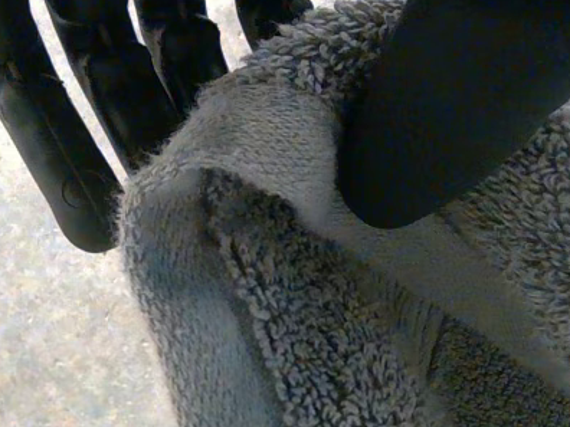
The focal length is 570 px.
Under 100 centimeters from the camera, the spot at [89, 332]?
Yes
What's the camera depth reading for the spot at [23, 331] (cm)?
58.4 centimeters
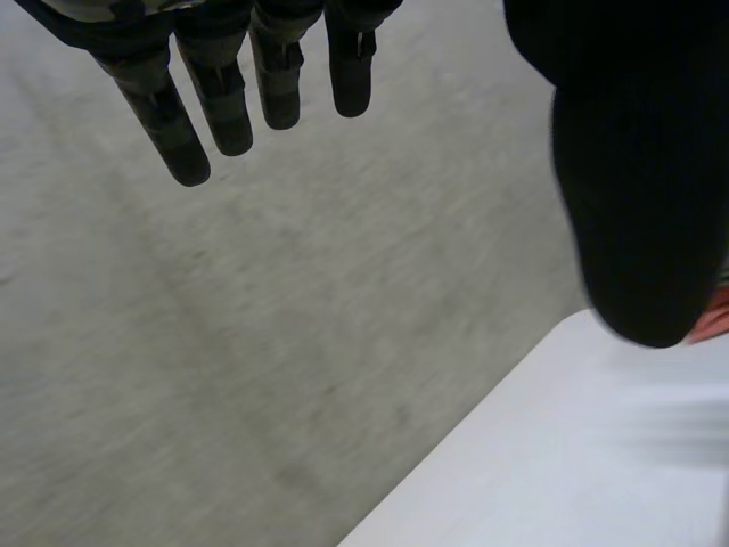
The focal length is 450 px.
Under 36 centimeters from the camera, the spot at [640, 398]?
No
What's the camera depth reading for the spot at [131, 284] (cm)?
56.3 centimeters
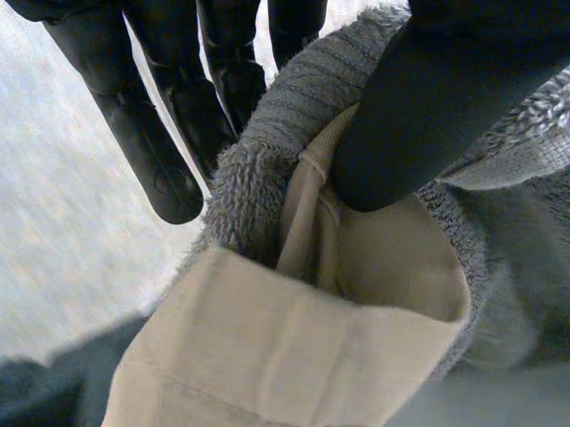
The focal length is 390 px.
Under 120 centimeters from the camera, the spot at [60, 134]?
Yes
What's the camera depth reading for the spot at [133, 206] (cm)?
64.5 centimeters
